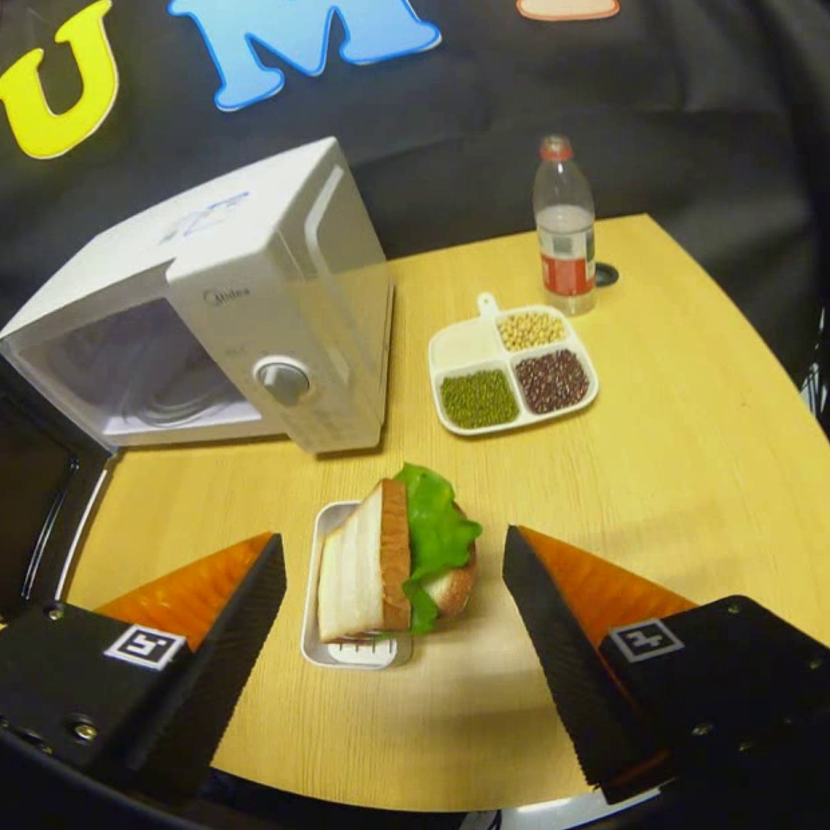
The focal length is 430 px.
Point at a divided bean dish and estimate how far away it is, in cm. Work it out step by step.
Location: (512, 372)
Endpoints: (429, 381), (582, 338)
Size in the image = √((582 − 429)² + (381 − 338)²) = 159 px
True size ≈ 15.7 cm
Distance from the camera = focal length × true size / size in the image = 430 × 15.7 / 159 = 42.5 cm
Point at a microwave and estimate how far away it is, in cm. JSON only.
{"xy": [212, 309], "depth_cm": 26.4}
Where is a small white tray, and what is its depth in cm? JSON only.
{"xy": [344, 651], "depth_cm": 24.0}
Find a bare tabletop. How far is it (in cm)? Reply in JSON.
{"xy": [707, 483], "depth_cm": 25.5}
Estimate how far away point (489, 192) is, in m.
0.57
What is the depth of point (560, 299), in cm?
43.6
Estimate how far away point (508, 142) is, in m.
0.52
